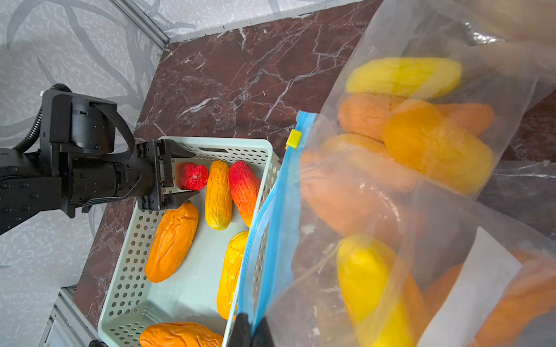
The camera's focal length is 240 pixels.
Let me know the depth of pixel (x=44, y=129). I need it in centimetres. 22.3cm.
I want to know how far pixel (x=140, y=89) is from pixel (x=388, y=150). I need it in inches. approx 27.9in
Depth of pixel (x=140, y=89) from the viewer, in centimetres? It's roughly 68.7cm from the lens.
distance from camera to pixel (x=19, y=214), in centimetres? It's about 20.0cm away.
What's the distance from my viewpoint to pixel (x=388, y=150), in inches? Approximately 10.9in.
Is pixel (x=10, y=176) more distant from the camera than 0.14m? Yes
